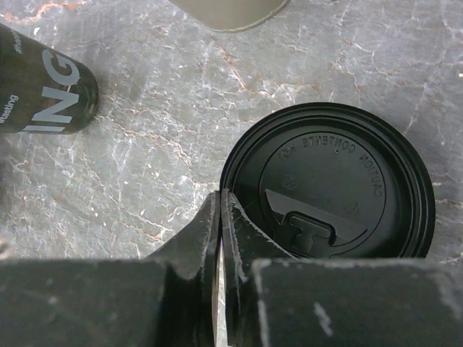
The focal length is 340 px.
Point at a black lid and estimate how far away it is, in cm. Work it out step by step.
Position in the image: (326, 177)
Opposite edges: (221, 180), (429, 180)
Apparent size = 429 - 221 = 208 px
Physical size ≈ 8.7 cm
Distance from the camera = focal length * physical size / apparent size = 340 * 8.7 / 208 = 14.2 cm
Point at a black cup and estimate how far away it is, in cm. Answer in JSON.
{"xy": [16, 88], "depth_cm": 22.6}
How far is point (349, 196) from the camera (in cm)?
14.9
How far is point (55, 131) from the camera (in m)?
0.281
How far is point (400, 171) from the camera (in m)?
0.139
